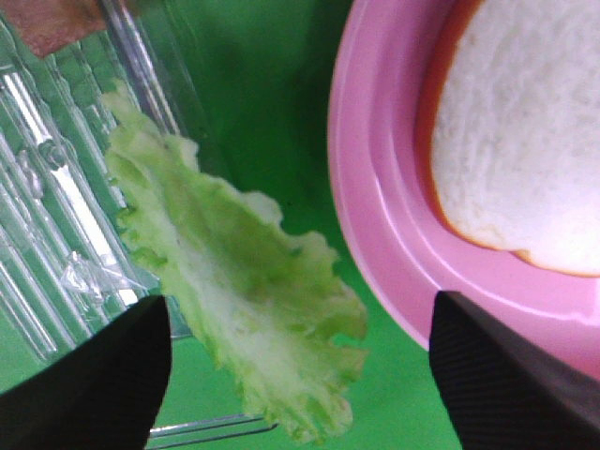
<question>How far forward until the jaws are level with the reddish slice at 52,22, in centimeters? No need to be exact.</question>
<answer>about 6 centimeters</answer>
<question>does the gripper need to shift left to line up with the reddish slice at 52,22
(Y/N)</question>
<answer>Y</answer>
<question>Find the gripper-frame vertical offset from the pointing axis to the reddish slice at 52,22. Measure in centimeters. No need to be exact.</question>
<answer>up 7 centimeters</answer>
